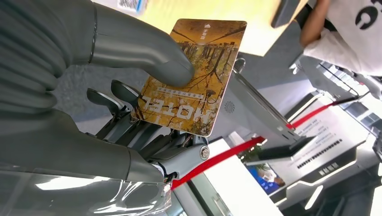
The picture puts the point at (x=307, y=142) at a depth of 1.21 m.
